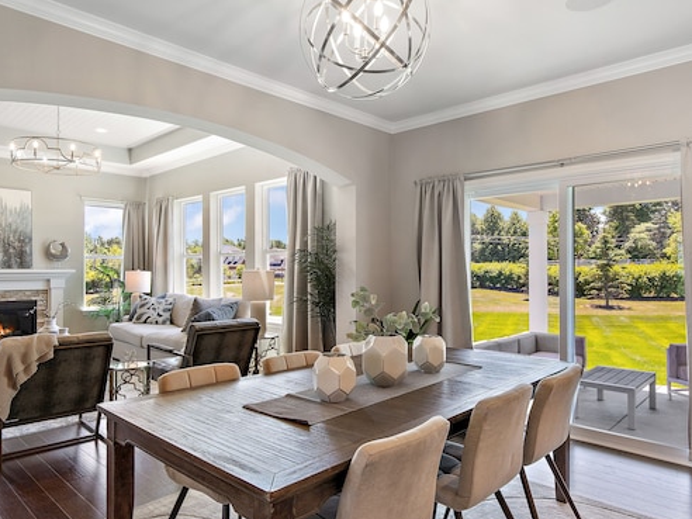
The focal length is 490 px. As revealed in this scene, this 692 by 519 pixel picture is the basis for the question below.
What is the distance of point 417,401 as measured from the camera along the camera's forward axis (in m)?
2.03

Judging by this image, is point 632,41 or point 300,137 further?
point 300,137

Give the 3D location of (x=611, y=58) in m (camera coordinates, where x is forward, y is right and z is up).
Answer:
(3.55, 1.88, 1.43)

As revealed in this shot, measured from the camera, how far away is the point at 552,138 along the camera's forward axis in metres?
4.01

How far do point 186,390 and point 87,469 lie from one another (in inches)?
65.0

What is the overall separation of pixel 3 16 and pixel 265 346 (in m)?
4.29

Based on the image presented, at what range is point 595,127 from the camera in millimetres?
3790

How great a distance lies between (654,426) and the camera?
3.63 m

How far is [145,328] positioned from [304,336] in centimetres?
236

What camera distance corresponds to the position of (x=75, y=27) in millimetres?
2823

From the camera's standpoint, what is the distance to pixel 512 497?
284 centimetres

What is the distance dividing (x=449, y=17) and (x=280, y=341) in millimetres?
3928

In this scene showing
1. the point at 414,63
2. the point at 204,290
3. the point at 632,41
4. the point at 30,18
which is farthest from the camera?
the point at 204,290

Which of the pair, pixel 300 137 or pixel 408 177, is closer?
pixel 300 137

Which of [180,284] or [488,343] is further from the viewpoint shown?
[180,284]

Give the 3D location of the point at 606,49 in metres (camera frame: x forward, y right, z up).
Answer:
(3.42, 1.79, 1.44)

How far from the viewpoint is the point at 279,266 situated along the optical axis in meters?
6.29

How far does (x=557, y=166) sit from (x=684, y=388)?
1.87 metres

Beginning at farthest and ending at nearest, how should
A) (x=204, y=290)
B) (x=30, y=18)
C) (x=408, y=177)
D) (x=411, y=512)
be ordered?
(x=204, y=290) > (x=408, y=177) > (x=30, y=18) > (x=411, y=512)

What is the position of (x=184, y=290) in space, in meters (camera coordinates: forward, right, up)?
(7.80, -2.63, -0.50)

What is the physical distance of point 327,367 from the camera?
1984mm

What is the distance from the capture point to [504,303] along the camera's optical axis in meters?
4.48

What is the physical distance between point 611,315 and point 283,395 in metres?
2.95
